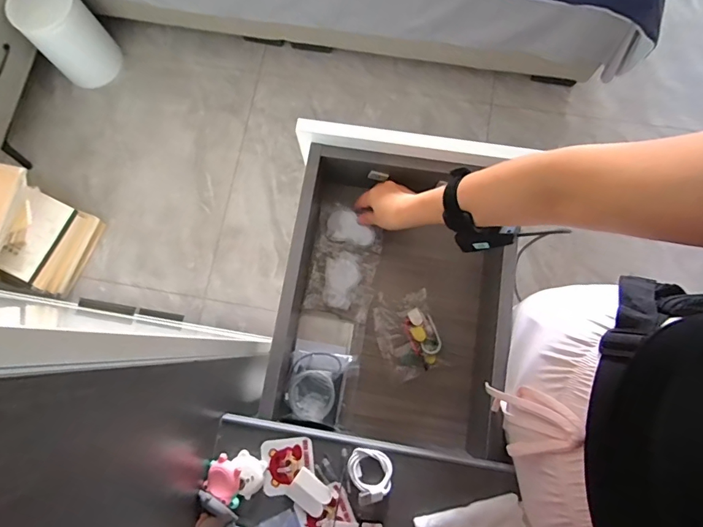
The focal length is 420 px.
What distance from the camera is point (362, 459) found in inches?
17.59

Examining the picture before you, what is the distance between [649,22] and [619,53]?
0.10 m

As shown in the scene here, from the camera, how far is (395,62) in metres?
1.25

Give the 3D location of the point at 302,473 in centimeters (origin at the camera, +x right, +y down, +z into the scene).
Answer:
(-5.3, 22.5, 45.0)

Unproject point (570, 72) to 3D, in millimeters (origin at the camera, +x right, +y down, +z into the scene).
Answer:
(598, -525, 1162)

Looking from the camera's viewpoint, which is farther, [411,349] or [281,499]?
[411,349]

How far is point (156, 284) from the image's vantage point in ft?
3.93

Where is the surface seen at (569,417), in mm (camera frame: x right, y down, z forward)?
(182, 129, 357)

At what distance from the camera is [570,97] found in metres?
1.21

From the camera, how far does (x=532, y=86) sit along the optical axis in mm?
1224

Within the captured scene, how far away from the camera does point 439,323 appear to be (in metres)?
0.62

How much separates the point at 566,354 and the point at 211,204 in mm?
1079

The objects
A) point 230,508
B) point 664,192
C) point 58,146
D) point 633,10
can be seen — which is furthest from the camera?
point 58,146

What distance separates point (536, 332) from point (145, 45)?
1397mm

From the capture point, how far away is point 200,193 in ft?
4.11

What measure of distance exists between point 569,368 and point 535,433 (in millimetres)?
66

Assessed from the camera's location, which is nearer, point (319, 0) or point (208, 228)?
point (319, 0)

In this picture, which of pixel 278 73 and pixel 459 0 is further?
pixel 278 73

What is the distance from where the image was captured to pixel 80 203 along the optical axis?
1202 mm

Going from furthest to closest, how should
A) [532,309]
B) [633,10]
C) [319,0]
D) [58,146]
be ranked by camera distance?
1. [58,146]
2. [319,0]
3. [633,10]
4. [532,309]

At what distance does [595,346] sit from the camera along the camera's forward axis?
379 millimetres

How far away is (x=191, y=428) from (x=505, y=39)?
113.3cm

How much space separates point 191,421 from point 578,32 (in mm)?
1146
